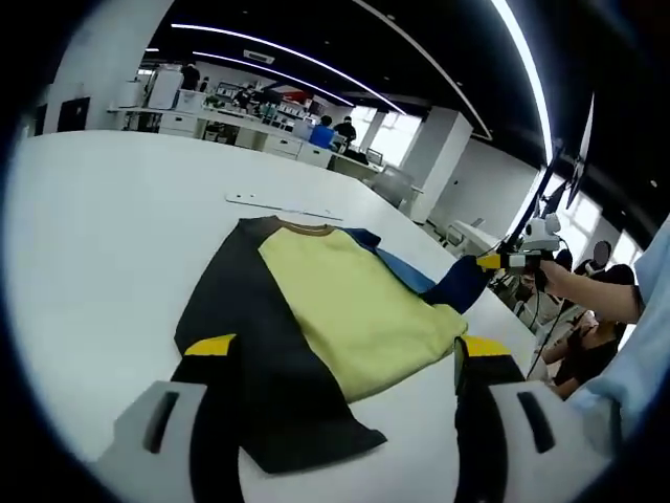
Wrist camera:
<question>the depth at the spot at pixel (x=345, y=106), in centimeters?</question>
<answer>602 cm.</answer>
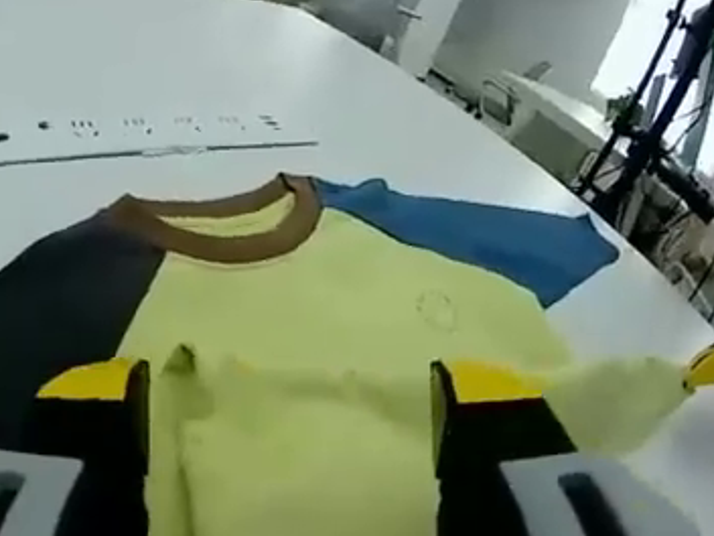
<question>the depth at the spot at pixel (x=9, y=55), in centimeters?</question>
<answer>26 cm.</answer>
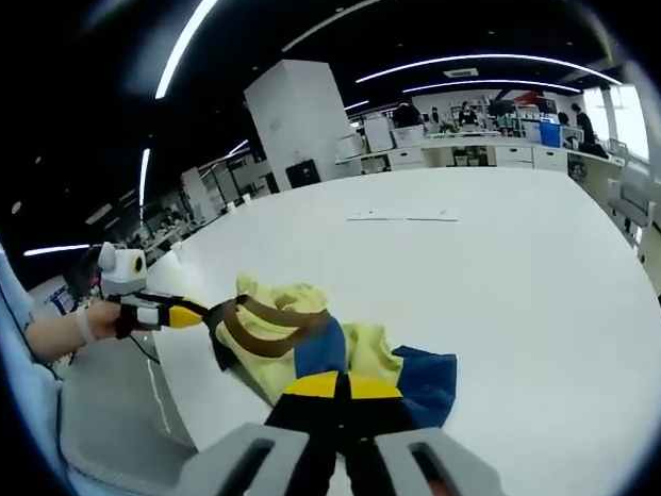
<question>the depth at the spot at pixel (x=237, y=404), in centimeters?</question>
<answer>19 cm.</answer>
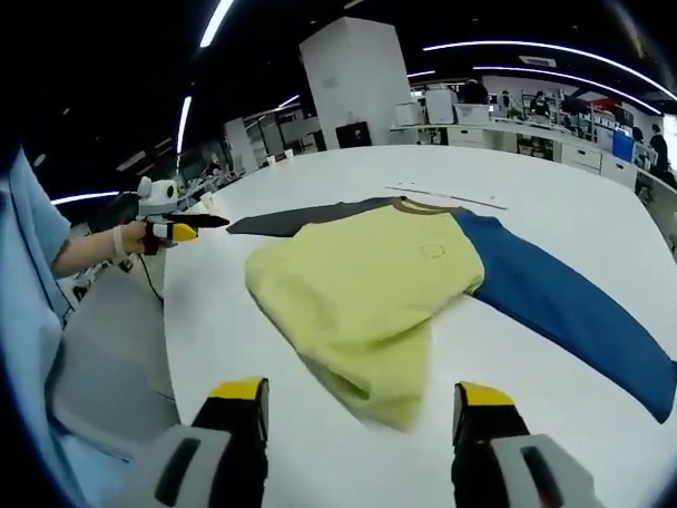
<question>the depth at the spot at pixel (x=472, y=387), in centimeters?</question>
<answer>9 cm.</answer>
